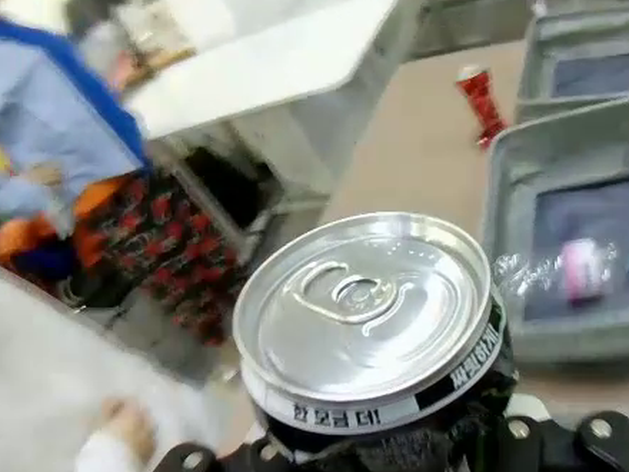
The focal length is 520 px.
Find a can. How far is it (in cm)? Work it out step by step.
Pixel: (370, 336)
Edges: (258, 413), (510, 357)
Size in pixels = sqrt((510 - 258)^2 + (413 - 357)^2) = 258 px
Actual size: about 5.2 cm
Depth = focal length * actual size / size in pixels = 520 * 5.2 / 258 = 10.5 cm
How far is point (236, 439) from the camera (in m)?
0.584
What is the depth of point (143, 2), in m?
2.762
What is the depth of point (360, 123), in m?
2.459
